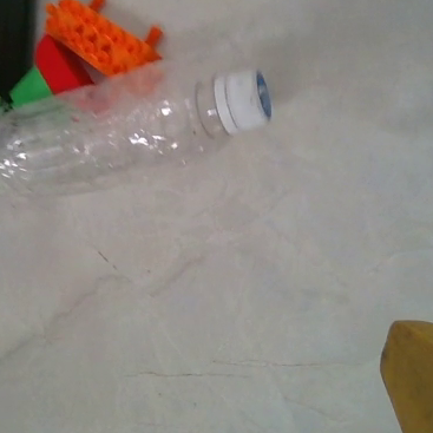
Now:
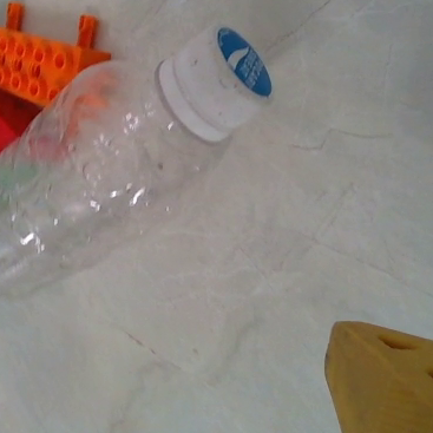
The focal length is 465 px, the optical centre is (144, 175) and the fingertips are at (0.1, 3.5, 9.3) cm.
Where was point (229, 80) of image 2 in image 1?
[256, 101]
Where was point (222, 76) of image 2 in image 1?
[253, 97]
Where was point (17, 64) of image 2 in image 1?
[91, 36]
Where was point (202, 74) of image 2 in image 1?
[241, 91]
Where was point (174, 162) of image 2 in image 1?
[200, 134]
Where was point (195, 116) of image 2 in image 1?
[228, 113]
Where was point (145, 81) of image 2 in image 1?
[203, 82]
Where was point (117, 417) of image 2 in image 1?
[63, 310]
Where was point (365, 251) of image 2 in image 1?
[285, 230]
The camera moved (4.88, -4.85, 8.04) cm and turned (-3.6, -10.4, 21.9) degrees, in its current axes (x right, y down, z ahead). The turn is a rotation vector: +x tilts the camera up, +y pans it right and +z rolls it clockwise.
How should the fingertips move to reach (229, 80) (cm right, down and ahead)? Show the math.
Same point in image 1: (256, 101)
Lens distortion: small
Without the rotation = (256, 101) rotated by (3.6, 10.4, -21.9) degrees = (306, 10)
Parallax in x = 306 - 229 = 77 px
Pixels from centre = 306 - 144 = 162 px
Depth = (focal length * move right - pixels from centre * move ahead) / parallax = (465 * 4.88 - 162 * 8.04) / 77 = (2269.2 - 1302.48) / 77 = 966.72 / 77 = 12.6 cm
Right of the camera = (x - centre x) * depth / focal length = (229 - 144) * 12.6 / 465 = 2.3 cm
Down from the camera = (y - centre y) * depth / focal length = (80 - 175) * 12.6 / 465 = -2.6 cm
From the fingertips = (right, down, depth) - fingertips = (2.3, -2.6, 12.6) - (0.1, 3.5, 9.3) = (2.2, -6.1, 3.3) cm
Would closing now pinch that exact spot? no
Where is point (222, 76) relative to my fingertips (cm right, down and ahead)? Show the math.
Same point in image 1: (253, 97)
Lens distortion: small
Without the rotation = (253, 97) rotated by (3.6, 10.4, -21.9) degrees = (301, 8)
Parallax in x = 301 - 222 = 79 px
Pixels from centre = 301 - 144 = 157 px
Depth = (focal length * move right - pixels from centre * move ahead) / parallax = (465 * 4.88 - 157 * 8.04) / 79 = (2269.2 - 1262.28) / 79 = 1006.92 / 79 = 12.7 cm
Right of the camera = (x - centre x) * depth / focal length = (222 - 144) * 12.7 / 465 = 2.1 cm
Down from the camera = (y - centre y) * depth / focal length = (76 - 175) * 12.7 / 465 = -2.7 cm
From the fingertips = (right, down, depth) - fingertips = (2.1, -2.7, 12.7) - (0.1, 3.5, 9.3) = (2.0, -6.2, 3.4) cm
Would closing now pinch that exact spot? no
